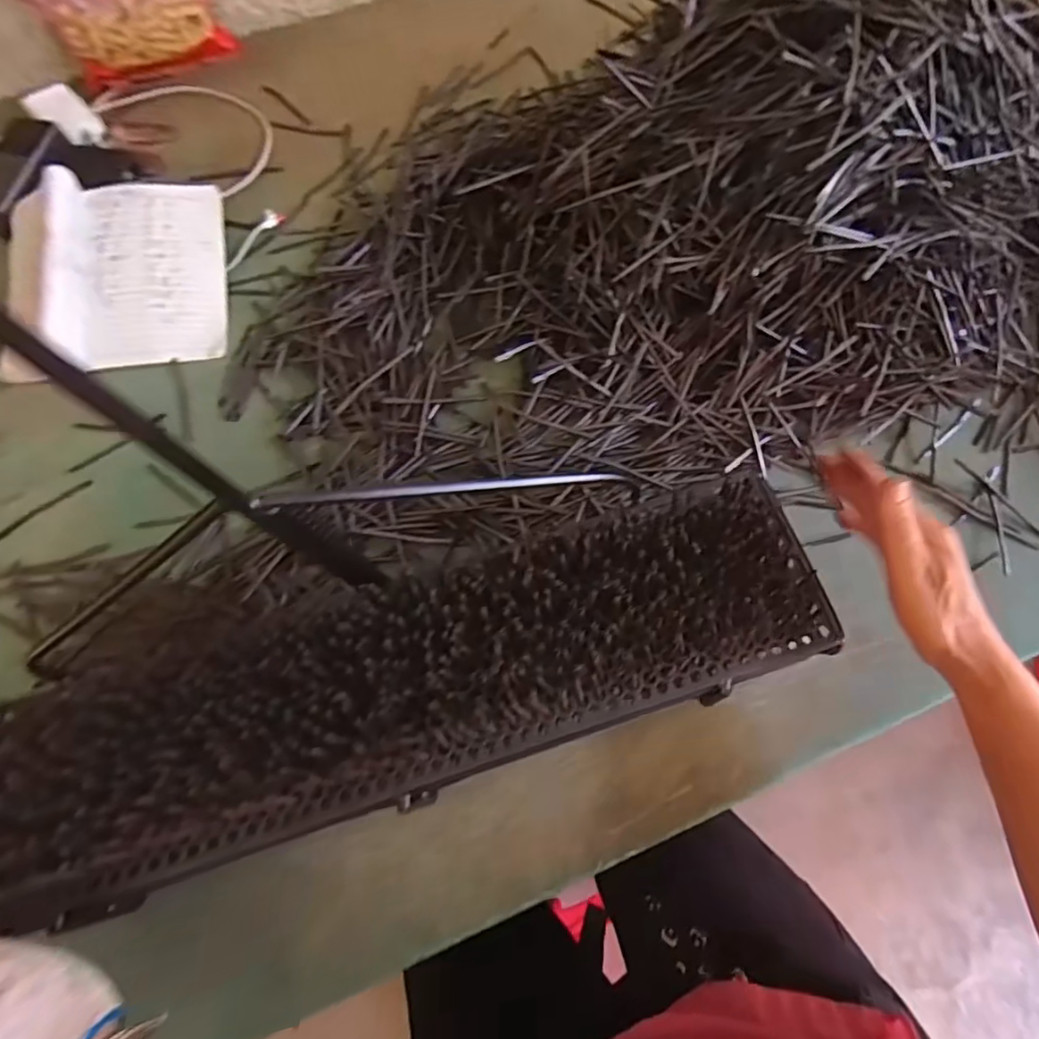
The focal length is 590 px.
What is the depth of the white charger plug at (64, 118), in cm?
68.8
